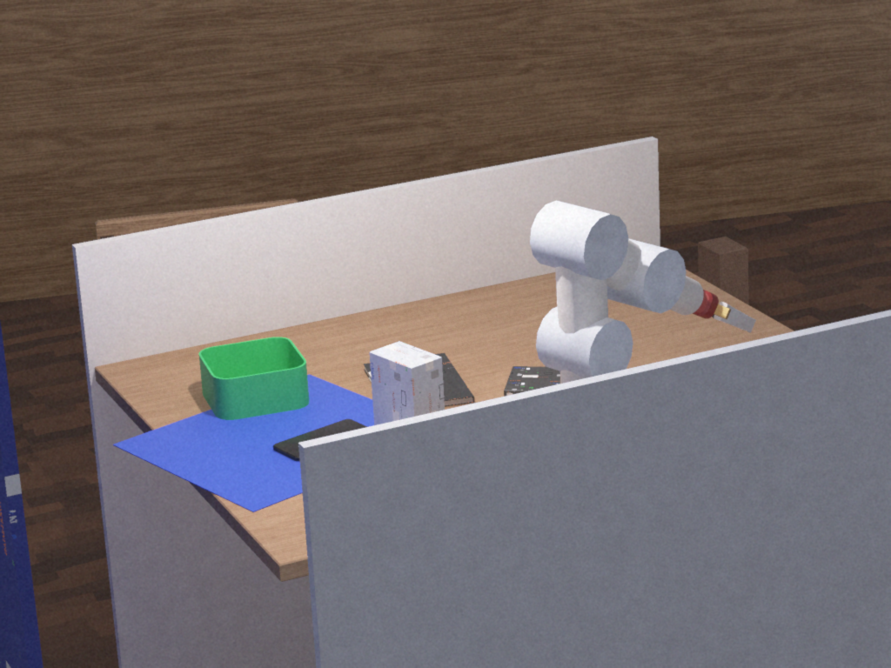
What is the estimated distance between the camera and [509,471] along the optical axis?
11.351 feet

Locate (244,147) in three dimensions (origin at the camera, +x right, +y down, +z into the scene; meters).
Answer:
(-0.578, -0.538, 7.242)

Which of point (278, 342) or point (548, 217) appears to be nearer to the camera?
point (548, 217)

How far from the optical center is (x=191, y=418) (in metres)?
4.063

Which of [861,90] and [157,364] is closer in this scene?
[157,364]

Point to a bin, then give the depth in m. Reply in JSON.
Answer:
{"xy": [254, 378], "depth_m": 4.036}

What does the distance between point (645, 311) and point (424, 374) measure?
2.436 ft

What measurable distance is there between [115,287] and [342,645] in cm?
107.2

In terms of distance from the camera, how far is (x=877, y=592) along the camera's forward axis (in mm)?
3806

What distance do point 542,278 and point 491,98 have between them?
9.173 feet

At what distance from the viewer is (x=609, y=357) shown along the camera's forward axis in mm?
3704

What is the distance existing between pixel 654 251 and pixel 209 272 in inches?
37.41

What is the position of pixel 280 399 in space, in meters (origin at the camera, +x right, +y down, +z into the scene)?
(-0.267, 0.106, 4.062)

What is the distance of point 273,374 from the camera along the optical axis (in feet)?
13.267

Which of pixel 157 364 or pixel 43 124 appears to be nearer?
pixel 157 364

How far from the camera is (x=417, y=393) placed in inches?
149.22

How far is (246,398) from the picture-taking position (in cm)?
404.4

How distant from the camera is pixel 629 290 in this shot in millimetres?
3731
